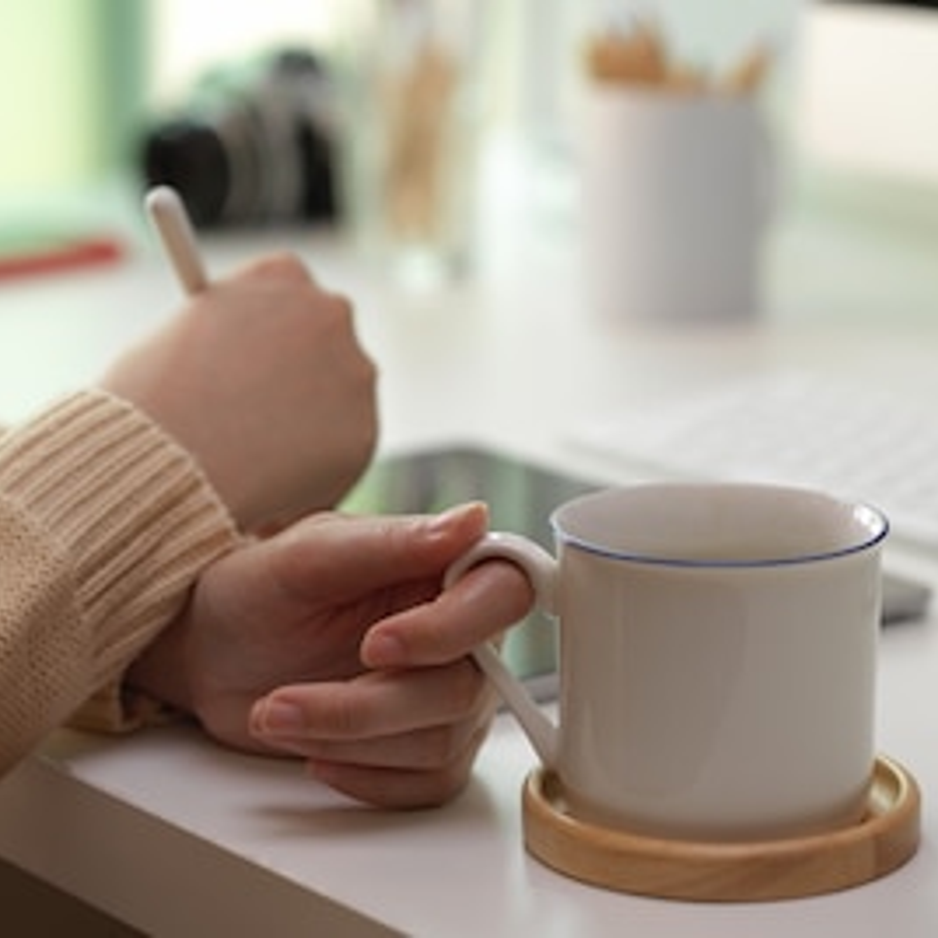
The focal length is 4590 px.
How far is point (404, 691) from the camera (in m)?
1.319
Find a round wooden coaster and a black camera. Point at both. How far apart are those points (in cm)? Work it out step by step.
Round wooden coaster: pixel (729, 859), depth: about 127.1 cm
Black camera: pixel (253, 148), depth: about 228.0 cm
Difference across the image: about 33.7 cm
Depth difference = 228.0 - 127.1 = 100.9 cm
Distance = sqrt(difference across the image^2 + depth difference^2) = sqrt(33.7^2 + 100.9^2) = 106.4 cm
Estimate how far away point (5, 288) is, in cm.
212.1
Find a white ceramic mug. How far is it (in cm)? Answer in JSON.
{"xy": [705, 656], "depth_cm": 126.9}
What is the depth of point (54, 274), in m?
2.159
